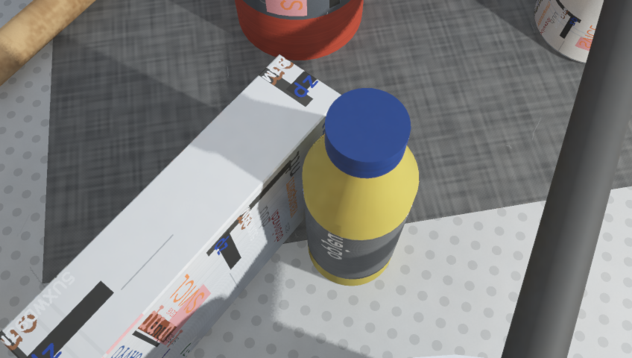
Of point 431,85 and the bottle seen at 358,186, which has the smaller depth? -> the bottle seen at 358,186
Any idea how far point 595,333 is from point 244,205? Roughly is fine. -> 20cm
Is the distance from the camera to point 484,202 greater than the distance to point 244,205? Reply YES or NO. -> YES
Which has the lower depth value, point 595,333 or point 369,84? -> point 595,333
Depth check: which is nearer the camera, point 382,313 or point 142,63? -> point 382,313
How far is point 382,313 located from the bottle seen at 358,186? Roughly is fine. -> 12cm
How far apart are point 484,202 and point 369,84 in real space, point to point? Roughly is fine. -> 11cm
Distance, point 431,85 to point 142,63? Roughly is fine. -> 19cm
